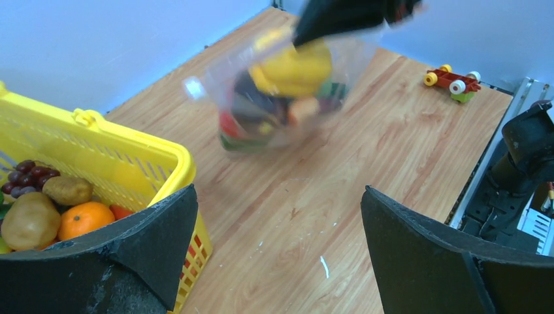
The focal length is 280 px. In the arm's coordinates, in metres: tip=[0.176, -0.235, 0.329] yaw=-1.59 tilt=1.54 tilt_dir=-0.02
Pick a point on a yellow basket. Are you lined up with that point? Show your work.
Yellow basket: at (137, 167)
Spot straight below the gripper: (299, 307)
Offset right in the image ≈ -0.176 m
Offset up in the image ≈ 0.114 m
Image right, in the arm's axes = (cos(yaw), sin(yaw)) = (cos(-1.59), sin(-1.59)) = (-0.019, -1.000)
Image up, in the arm's axes = (-sin(yaw), cos(yaw)) = (1.000, -0.019)
Move = offset right * image right + offset up * image up = -0.176 * (-0.019, -1.000) + 0.114 * (1.000, -0.019) = (0.117, 0.174) m
Target = tip + move = (0.176, -0.235) + (0.117, 0.174) = (0.293, -0.061) m
Distance to move = sqrt(0.117^2 + 0.174^2) = 0.210 m
Lined up (within 0.02 m)? 0.210 >= 0.02, so no
